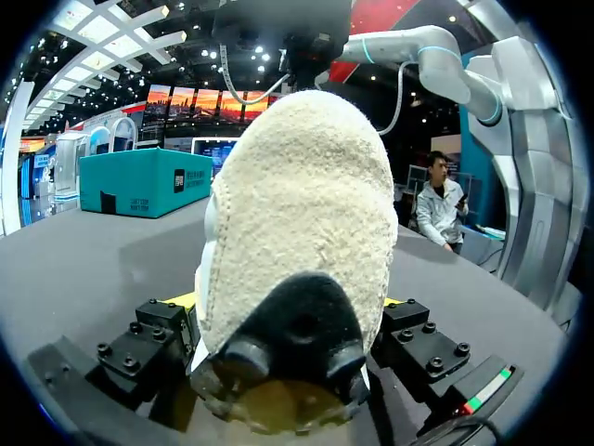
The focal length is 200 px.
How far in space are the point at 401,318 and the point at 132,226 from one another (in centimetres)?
38.8

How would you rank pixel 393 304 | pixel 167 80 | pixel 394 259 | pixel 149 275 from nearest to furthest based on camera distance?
pixel 393 304 → pixel 149 275 → pixel 394 259 → pixel 167 80

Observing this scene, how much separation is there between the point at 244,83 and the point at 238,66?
0.550 metres

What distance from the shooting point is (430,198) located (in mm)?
1384

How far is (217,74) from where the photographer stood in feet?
13.221

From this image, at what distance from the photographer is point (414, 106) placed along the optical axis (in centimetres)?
333.8

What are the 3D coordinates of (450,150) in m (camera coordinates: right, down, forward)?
(3.613, -1.639, 3.118)

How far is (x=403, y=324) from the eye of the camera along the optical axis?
63 millimetres

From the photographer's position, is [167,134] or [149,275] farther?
[167,134]

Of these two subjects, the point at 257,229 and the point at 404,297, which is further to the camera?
the point at 404,297

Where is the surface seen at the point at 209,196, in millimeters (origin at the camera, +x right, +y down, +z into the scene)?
(-287, -92, 647)

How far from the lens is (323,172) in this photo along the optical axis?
58mm

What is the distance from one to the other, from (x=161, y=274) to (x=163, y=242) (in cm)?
9.2

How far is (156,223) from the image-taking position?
0.985 ft

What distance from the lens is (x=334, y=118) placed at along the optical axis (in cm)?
5.9

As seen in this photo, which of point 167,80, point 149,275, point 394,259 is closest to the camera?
point 149,275

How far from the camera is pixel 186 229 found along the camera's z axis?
11.55 inches

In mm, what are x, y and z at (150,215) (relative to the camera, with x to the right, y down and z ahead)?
(-281, -15, 322)

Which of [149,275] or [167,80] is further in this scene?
[167,80]

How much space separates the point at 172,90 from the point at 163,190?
5978 millimetres

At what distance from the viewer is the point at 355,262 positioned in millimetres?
54

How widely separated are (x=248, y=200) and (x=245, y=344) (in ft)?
0.135

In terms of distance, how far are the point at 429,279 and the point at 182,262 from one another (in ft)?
0.975
